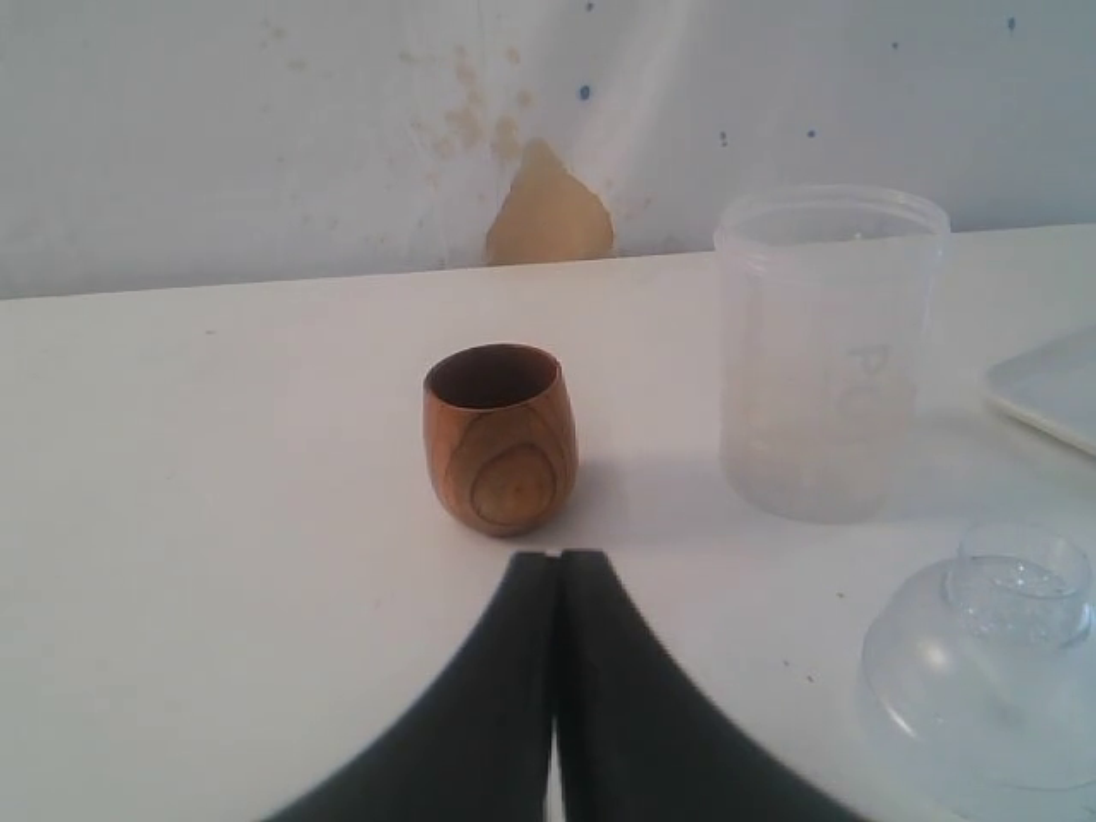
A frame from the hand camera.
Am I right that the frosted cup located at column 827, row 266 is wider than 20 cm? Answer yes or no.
No
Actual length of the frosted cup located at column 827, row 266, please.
16.6 cm
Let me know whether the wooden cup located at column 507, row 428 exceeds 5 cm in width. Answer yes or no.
Yes
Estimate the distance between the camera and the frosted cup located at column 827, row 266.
35.6 cm
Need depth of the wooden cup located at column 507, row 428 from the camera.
37.7 cm
